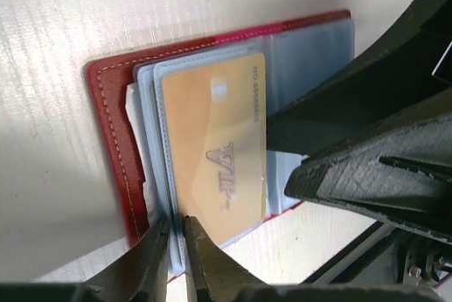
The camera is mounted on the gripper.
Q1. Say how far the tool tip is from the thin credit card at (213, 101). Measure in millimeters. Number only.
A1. 54

